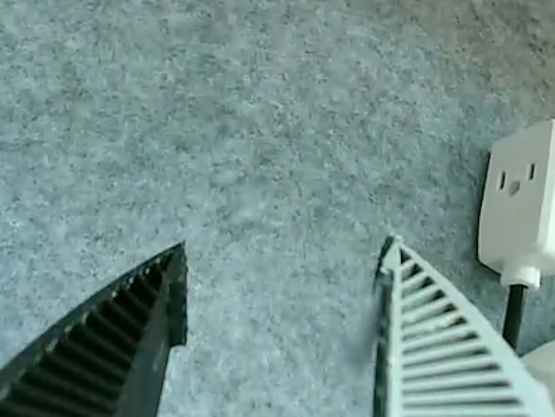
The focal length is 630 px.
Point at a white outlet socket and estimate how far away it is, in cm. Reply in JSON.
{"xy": [541, 195], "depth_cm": 20.8}
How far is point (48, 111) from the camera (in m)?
0.193
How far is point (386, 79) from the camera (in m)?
0.247
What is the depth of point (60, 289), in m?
0.172
